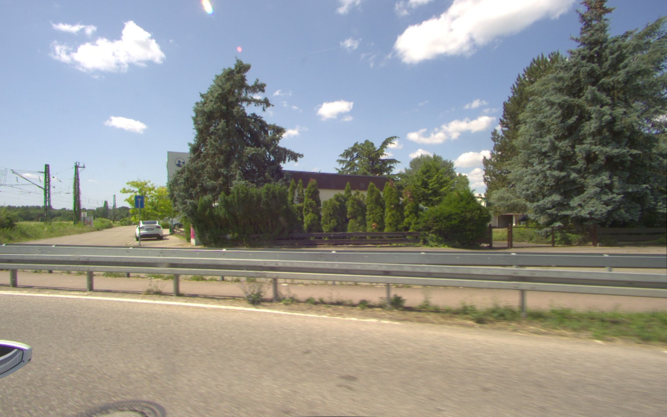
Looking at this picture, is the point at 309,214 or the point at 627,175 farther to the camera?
the point at 627,175

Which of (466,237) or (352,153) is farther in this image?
(352,153)

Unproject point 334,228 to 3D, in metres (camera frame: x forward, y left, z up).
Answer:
(16.25, -0.01, -0.61)

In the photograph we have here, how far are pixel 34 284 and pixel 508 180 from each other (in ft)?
120

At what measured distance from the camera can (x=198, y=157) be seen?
19593mm

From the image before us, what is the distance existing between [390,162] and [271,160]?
23.7 m

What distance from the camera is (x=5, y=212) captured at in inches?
1110

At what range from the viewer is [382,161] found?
133 ft

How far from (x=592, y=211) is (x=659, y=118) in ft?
50.7

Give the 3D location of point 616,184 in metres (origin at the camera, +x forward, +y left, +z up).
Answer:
(18.23, -15.11, 1.55)

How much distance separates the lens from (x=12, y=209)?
2897 cm

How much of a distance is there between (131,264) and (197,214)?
33.2 feet

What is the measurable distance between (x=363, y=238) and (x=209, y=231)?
7.48m

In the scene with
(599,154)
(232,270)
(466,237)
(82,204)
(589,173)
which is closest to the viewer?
(232,270)

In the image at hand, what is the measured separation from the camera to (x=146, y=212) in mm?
37679

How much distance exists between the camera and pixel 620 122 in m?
18.3

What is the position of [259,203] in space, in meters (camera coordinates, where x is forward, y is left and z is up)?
(15.83, 3.46, 0.49)

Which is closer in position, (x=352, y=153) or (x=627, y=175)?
(x=627, y=175)

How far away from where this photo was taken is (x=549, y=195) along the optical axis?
2077 cm

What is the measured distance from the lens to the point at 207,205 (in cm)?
1621

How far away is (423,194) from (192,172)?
32.5 meters

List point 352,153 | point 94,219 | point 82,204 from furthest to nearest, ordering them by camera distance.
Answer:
point 94,219
point 82,204
point 352,153

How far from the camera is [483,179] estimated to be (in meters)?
38.9
